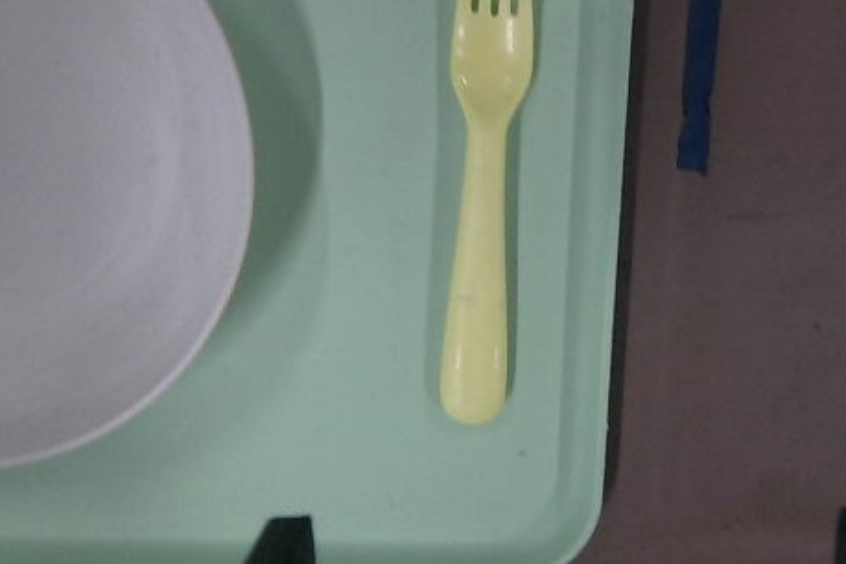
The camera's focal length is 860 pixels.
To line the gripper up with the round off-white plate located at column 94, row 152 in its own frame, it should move 14.2 centimeters to the left and 7.0 centimeters up.
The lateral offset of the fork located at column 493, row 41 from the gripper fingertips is 1.7 centimeters to the left.
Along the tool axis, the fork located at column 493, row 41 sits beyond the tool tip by 11.5 centimeters.
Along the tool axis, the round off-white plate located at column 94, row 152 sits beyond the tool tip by 11.3 centimeters.
